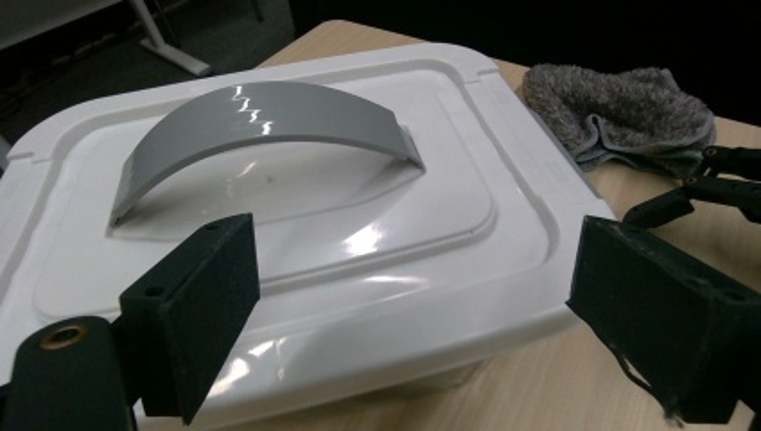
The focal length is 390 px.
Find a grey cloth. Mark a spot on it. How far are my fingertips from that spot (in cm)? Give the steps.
Where the fingertips would meet: pixel (413, 241), depth ~ 11.4 cm
Grey cloth: pixel (621, 117), depth ~ 32.0 cm
Ahead = object depth - fingertip depth = 32.0 - 11.4 = 20.6 cm
Right of the fingertips ~ 19.0 cm
Down from the fingertips ~ -8.9 cm
Straight-line distance = sqrt(ahead**2 + right**2 + down**2) = sqrt(20.6**2 + 19.0**2 + (-8.9)**2) = 29.4 cm
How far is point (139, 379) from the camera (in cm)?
6.2
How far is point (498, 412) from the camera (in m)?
0.22
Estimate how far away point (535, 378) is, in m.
0.23
